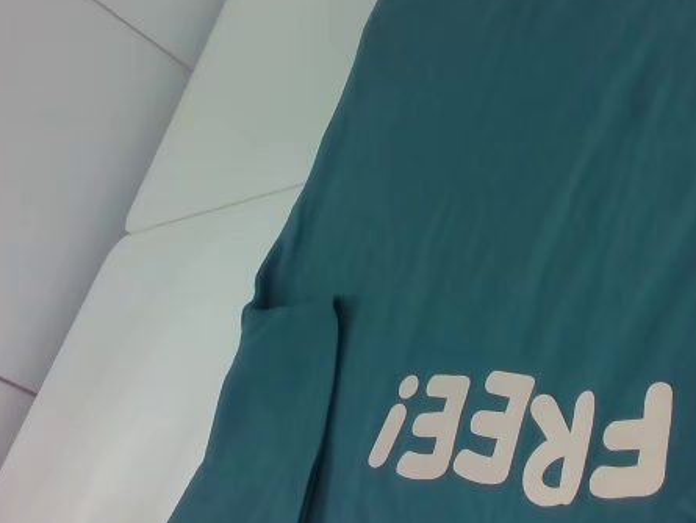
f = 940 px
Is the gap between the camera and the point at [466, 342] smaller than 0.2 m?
Nope
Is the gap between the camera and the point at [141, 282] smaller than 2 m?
Yep
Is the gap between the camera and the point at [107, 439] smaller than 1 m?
Yep
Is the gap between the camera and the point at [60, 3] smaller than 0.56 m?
Nope
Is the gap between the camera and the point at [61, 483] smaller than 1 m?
Yep
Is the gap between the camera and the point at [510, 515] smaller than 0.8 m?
Yep
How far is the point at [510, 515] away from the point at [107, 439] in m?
The point at [510, 515] and the point at [107, 439] are 0.424 m apart.
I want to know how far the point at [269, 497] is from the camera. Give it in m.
The point at [269, 497] is at a depth of 0.541 m.
